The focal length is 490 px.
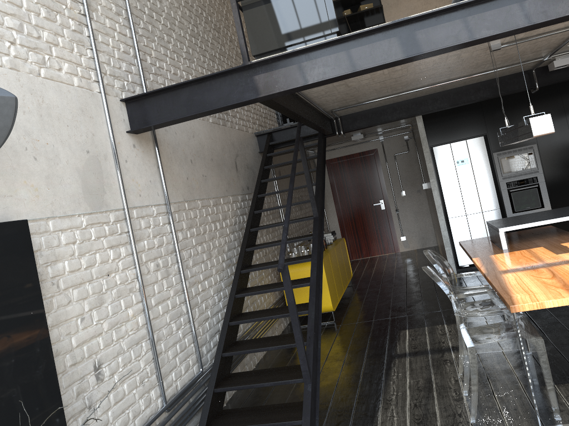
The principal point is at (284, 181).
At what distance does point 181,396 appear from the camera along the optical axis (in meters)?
3.39

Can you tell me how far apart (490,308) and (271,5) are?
8.81ft

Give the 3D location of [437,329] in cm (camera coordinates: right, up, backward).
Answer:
(150, -146, -483)

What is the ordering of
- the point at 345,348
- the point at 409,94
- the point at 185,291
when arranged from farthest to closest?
the point at 409,94 > the point at 345,348 > the point at 185,291

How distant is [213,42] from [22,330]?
4.27 meters

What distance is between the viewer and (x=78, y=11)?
3208mm

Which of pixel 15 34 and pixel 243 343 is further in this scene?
pixel 243 343

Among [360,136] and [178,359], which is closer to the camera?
[178,359]

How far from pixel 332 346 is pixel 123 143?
300 centimetres

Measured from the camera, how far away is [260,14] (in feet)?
10.9

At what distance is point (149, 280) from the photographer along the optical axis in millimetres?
3353

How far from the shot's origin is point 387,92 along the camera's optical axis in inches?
212

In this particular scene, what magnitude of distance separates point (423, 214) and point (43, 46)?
8571mm

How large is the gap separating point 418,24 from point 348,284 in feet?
16.2

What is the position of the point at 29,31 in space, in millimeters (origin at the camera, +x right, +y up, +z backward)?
(-1413, 830, -2721)

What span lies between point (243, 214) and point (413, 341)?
220cm

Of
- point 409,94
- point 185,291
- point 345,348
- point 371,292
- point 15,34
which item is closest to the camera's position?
point 15,34

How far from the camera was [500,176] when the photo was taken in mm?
6990

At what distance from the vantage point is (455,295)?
3.37 m

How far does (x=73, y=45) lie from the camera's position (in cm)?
309

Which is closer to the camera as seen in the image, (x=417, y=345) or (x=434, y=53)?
(x=434, y=53)

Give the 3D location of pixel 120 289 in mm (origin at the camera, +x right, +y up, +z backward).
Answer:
(-1006, -666, -3024)

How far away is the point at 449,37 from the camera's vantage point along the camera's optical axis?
300cm
